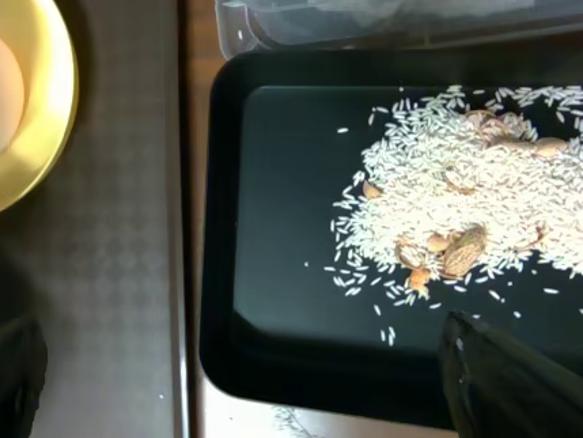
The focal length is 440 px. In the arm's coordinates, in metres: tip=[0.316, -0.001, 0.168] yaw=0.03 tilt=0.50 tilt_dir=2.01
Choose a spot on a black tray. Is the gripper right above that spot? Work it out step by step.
Black tray: at (265, 221)
Spot straight below the gripper: (296, 257)
Offset right in the picture: about -0.019 m
Offset up in the picture: about 0.022 m
Picture right, in the arm's axes = (cos(yaw), sin(yaw)) = (cos(0.03), sin(0.03)) = (1.000, 0.030)
Picture up, in the arm's axes = (-sin(yaw), cos(yaw)) = (-0.030, 1.000)
Move = offset right * picture right + offset up * picture up = -0.019 * (1.000, 0.030) + 0.022 * (-0.030, 1.000) = (-0.020, 0.021) m
New position = tip + move = (0.316, -0.001) + (-0.020, 0.021) = (0.296, 0.020) m
Distance to move = sqrt((-0.020)^2 + 0.021^2) = 0.029 m
Lined up (within 0.02 m)? 0.029 >= 0.02, so no
